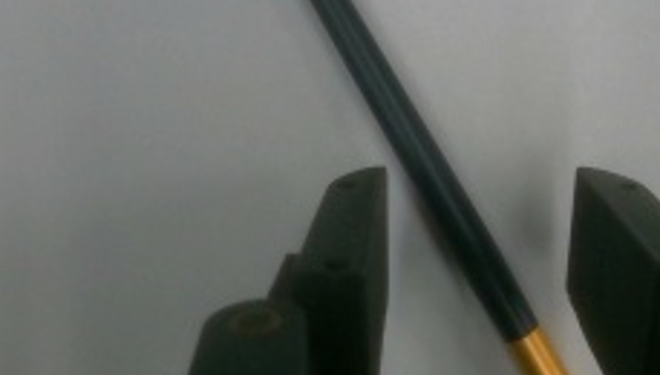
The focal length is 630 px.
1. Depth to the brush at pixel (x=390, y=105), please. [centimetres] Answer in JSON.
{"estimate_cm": 11.3}
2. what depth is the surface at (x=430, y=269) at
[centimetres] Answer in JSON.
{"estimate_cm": 11.8}
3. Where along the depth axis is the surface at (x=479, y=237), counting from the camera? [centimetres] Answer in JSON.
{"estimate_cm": 11.3}
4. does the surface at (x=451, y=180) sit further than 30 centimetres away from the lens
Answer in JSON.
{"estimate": false}
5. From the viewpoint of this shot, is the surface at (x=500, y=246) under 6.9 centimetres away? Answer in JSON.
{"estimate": false}
